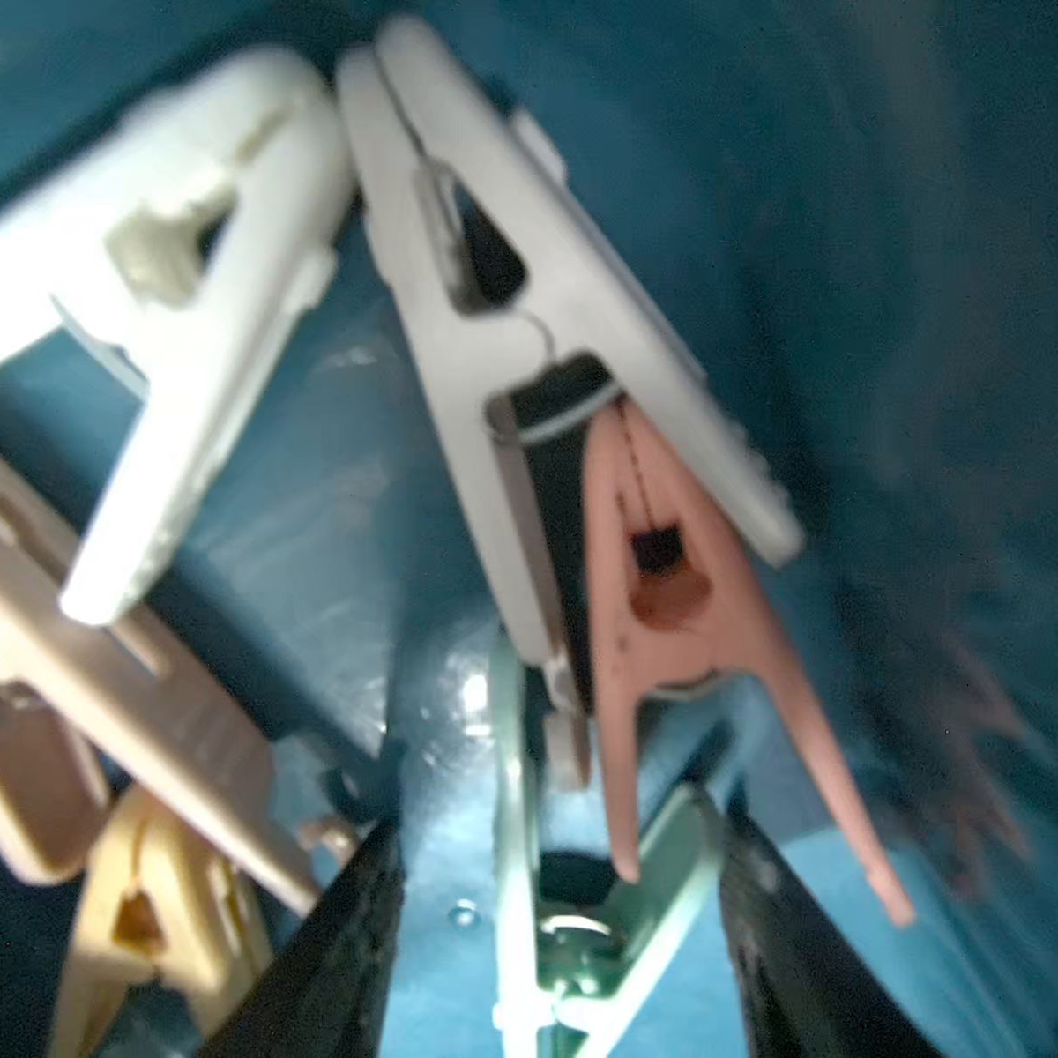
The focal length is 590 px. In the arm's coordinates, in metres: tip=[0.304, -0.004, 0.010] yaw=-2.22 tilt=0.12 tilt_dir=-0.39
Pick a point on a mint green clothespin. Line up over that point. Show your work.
Mint green clothespin: pixel (599, 935)
Where the gripper would land: (549, 855)
Gap right in the image ≈ 0.008 m
Gap up in the image ≈ -0.008 m
Image right, in the arm's axes = (cos(yaw), sin(yaw)) = (cos(-2.22), sin(-2.22)) = (-0.605, -0.797)
Image up, in the arm's axes = (-sin(yaw), cos(yaw)) = (0.797, -0.605)
Move = gap right · image right + gap up · image up = 0.008 · (-0.605, -0.797) + (-0.008) · (0.797, -0.605) = (-0.011, -0.002) m
Goal = tip + move = (0.304, -0.004) + (-0.011, -0.002) = (0.293, -0.006) m
Distance to move = √((-0.011)² + (-0.002)²) = 0.011 m
Lined up before the move (within 0.02 m)? 0.011 < 0.02, so yes
